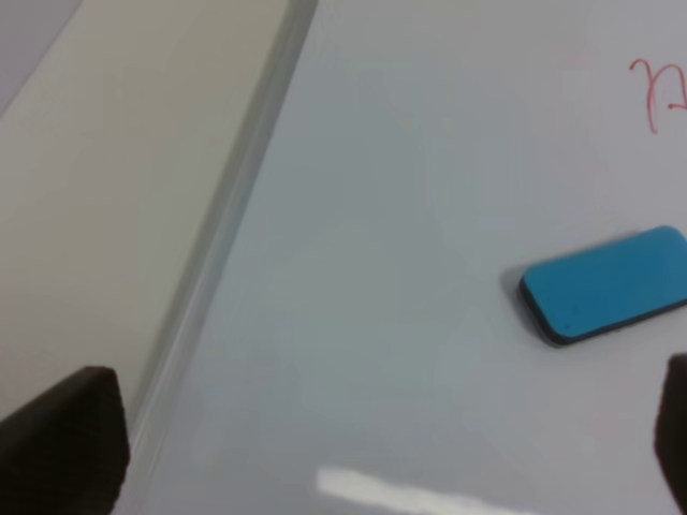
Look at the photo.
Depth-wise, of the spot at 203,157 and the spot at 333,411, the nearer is the spot at 333,411.
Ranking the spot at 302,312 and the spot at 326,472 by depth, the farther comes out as the spot at 302,312.
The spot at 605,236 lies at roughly 42.4 cm from the camera.
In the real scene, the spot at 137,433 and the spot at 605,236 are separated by 30.8 cm, point to point.
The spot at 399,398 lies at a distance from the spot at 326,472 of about 5.8 cm.
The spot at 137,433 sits 35.3 cm from the camera.
